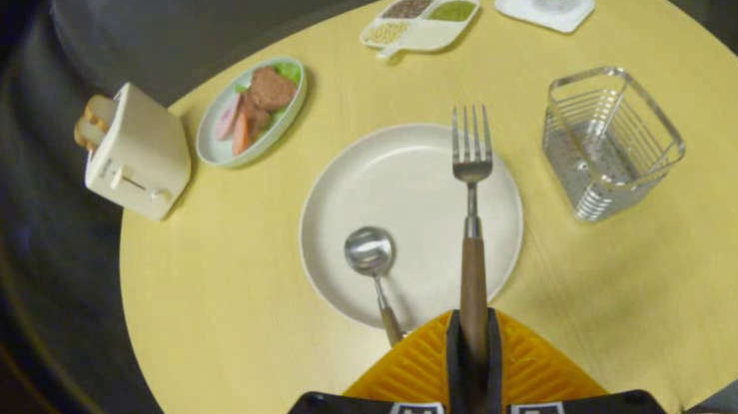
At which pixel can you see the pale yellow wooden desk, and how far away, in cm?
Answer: (671, 260), 18.7 cm
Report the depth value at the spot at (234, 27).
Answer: 63.5 cm
